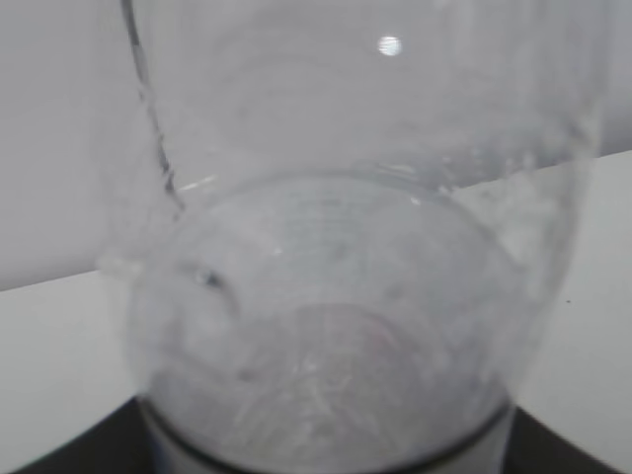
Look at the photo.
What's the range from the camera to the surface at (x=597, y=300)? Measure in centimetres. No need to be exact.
That's 30 cm.

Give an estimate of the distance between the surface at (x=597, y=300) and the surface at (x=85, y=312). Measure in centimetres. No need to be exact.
Just about 33 cm.

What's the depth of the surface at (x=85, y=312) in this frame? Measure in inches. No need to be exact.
Maybe 13 in.

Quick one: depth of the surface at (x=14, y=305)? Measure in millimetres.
Estimated at 340 mm.

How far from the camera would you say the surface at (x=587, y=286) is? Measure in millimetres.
It's about 311 mm away.

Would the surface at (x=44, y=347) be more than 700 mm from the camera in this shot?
no

